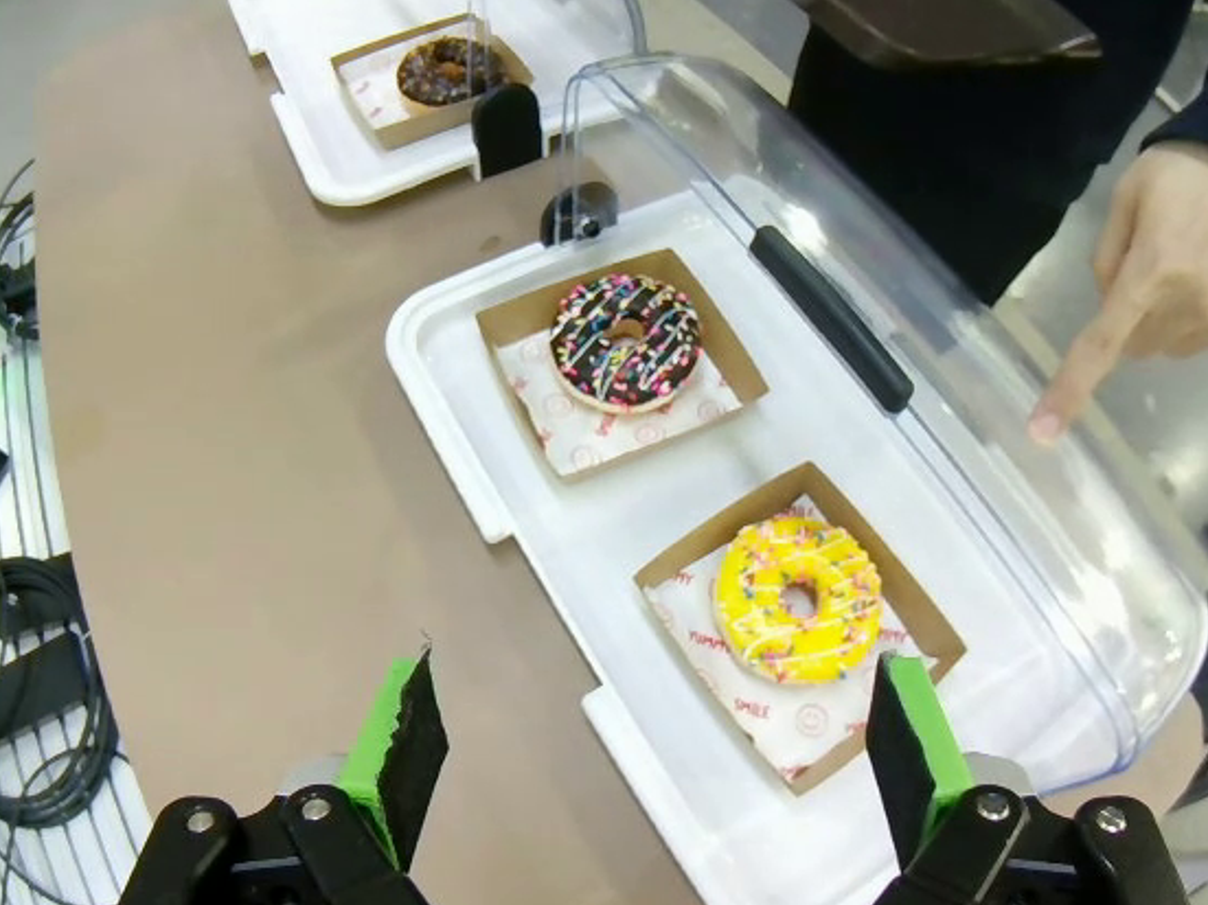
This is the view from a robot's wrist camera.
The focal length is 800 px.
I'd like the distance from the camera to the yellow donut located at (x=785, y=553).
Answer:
Close to 41.7 cm.
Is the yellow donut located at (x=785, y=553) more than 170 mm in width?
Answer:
no
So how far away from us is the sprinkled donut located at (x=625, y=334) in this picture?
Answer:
49.2 cm or so.
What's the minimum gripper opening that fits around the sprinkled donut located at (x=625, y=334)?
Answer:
About 9.0 cm across.
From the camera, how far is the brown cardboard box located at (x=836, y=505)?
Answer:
44.4 cm from the camera.
